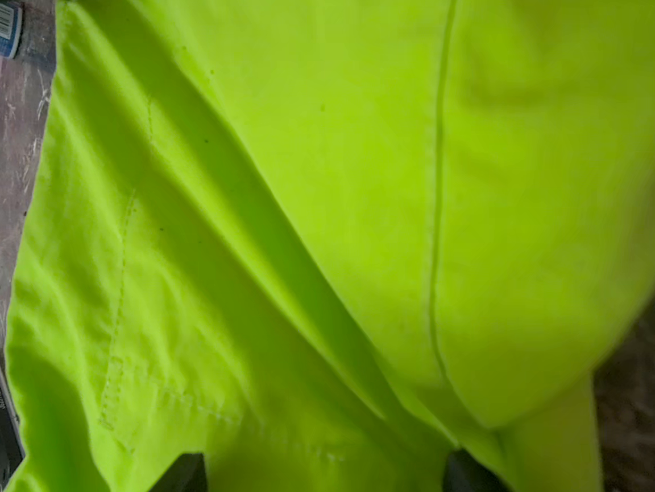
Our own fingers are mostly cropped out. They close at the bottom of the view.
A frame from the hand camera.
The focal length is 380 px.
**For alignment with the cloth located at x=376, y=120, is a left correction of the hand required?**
No.

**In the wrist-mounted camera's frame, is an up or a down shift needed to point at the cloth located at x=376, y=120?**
up

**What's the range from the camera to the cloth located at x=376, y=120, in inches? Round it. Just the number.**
4

